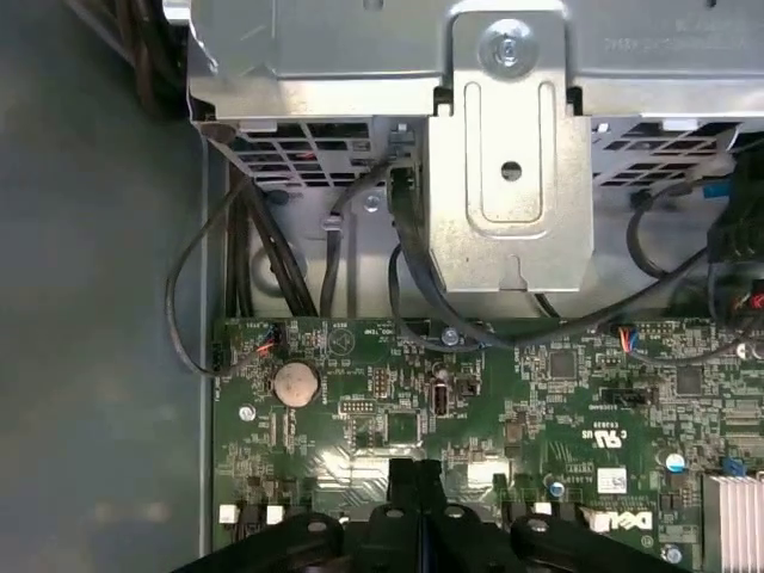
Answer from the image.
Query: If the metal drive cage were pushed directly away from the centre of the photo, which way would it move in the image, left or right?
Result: right
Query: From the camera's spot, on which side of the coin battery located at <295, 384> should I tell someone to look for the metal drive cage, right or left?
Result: right
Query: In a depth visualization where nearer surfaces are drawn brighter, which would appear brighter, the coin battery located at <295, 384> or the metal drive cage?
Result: the metal drive cage
